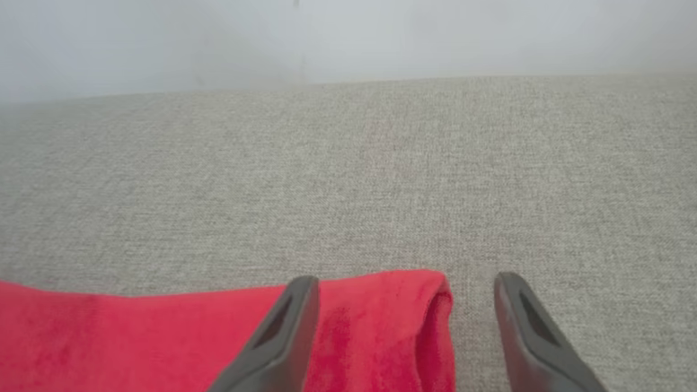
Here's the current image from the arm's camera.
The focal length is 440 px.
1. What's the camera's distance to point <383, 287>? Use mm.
About 139 mm from the camera.
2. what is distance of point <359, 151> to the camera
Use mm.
Its depth is about 208 mm.
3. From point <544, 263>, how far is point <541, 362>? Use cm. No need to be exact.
roughly 7 cm
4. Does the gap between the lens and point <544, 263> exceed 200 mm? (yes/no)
no
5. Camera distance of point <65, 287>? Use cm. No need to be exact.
Looks like 17 cm.
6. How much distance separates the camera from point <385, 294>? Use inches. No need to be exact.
Maybe 5 in.
